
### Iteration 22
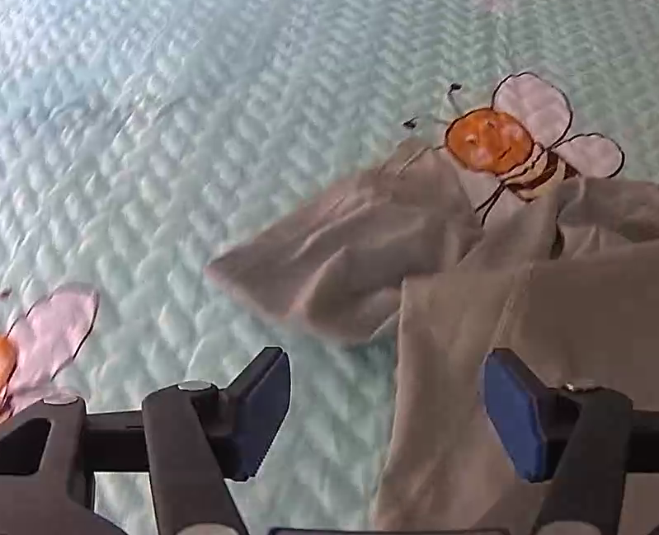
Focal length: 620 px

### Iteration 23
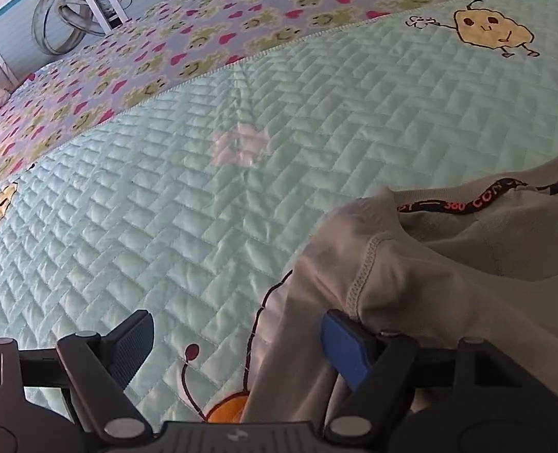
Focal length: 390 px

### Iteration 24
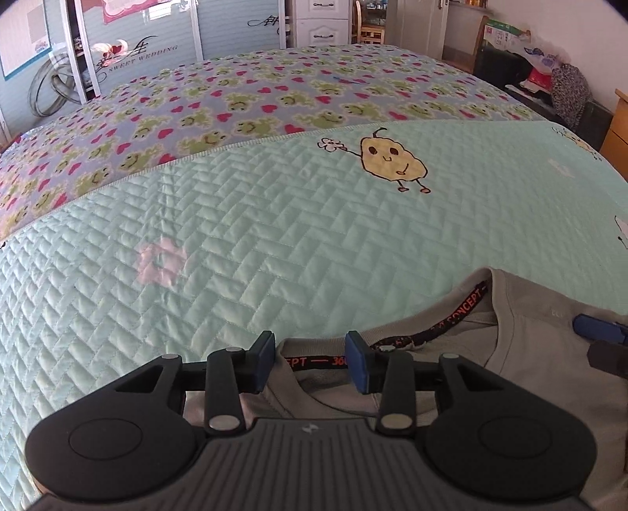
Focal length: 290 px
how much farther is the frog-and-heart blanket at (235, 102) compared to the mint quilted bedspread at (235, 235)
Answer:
22.3 cm
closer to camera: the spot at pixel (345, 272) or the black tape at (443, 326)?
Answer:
the black tape at (443, 326)
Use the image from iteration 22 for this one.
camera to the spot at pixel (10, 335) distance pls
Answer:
29.3 cm
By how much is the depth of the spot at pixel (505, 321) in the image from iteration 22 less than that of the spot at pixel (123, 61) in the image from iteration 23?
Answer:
35.5 cm
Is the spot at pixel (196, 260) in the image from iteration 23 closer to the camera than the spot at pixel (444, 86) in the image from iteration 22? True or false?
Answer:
true
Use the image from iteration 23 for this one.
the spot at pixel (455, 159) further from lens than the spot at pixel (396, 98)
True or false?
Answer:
false
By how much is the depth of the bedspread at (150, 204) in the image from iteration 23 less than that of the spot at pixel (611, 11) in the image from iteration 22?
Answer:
26.1 cm
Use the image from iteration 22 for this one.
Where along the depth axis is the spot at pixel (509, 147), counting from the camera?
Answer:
38.3 cm
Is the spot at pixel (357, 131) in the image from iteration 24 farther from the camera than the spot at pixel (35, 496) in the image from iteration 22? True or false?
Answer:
true
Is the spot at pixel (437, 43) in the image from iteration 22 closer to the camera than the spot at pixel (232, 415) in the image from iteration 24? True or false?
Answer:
false
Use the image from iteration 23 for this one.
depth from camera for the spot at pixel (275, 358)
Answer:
13.3 cm
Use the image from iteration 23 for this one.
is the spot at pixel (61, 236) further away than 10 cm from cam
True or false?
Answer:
true
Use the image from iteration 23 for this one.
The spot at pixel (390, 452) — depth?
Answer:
5.5 cm
